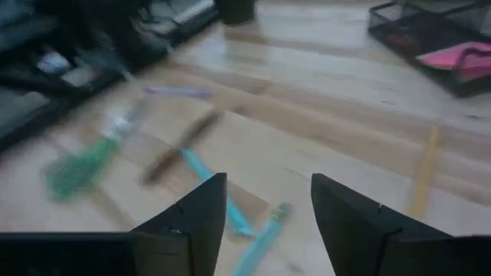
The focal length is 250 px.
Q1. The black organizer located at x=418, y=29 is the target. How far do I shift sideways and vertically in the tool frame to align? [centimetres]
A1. 22.6 centimetres to the right, 7.9 centimetres up

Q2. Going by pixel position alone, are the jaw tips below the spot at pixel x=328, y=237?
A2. no

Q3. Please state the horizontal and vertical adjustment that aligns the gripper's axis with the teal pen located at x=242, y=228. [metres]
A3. 0.014 metres to the left, 0.094 metres down

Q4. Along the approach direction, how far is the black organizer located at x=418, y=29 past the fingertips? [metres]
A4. 0.276 metres

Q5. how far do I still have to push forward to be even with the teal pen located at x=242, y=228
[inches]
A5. 3.2 inches

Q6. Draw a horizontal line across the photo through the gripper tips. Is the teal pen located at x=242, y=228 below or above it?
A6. below

